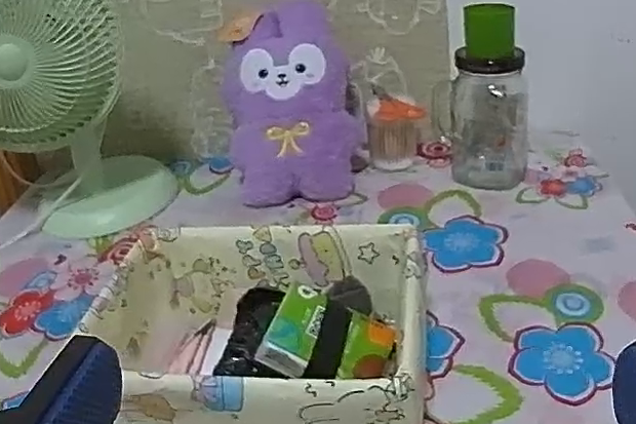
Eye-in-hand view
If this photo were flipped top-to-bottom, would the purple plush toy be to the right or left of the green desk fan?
right

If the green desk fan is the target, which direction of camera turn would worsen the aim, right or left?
right

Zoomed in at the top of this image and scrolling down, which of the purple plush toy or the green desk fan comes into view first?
the green desk fan

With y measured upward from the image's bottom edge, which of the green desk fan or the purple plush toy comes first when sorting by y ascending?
the purple plush toy

